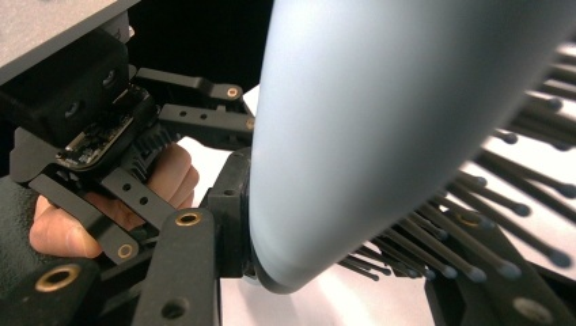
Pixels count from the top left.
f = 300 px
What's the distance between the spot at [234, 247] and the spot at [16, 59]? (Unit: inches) Straight line: 4 in.
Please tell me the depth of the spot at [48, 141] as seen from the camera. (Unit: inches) 5 in.
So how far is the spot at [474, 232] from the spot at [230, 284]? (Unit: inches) My estimate is 8 in.
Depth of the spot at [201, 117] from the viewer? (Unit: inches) 6 in, roughly.
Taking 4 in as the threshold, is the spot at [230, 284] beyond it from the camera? yes
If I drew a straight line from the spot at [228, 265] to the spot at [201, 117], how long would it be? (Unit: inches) About 3 in apart.
